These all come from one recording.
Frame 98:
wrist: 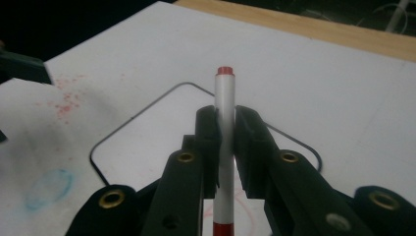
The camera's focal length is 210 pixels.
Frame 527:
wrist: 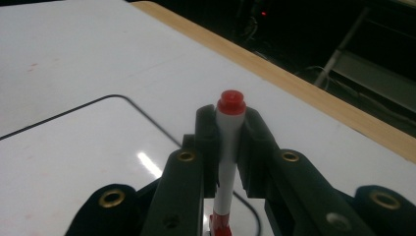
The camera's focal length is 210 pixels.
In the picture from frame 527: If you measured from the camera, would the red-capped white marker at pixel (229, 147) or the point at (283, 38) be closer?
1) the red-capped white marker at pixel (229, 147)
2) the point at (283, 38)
1
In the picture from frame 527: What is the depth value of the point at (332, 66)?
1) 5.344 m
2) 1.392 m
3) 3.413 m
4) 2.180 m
2
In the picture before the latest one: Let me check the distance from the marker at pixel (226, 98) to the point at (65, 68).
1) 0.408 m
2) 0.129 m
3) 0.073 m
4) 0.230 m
1
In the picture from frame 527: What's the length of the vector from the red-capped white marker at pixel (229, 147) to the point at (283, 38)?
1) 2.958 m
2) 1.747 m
2
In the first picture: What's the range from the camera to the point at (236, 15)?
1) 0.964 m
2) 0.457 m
2
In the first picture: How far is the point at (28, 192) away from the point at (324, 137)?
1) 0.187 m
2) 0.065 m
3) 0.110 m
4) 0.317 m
4
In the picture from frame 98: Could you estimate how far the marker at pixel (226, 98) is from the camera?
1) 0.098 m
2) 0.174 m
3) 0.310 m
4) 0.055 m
1
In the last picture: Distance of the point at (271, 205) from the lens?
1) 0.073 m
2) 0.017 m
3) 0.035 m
1
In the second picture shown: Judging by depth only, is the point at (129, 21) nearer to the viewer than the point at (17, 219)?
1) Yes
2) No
2
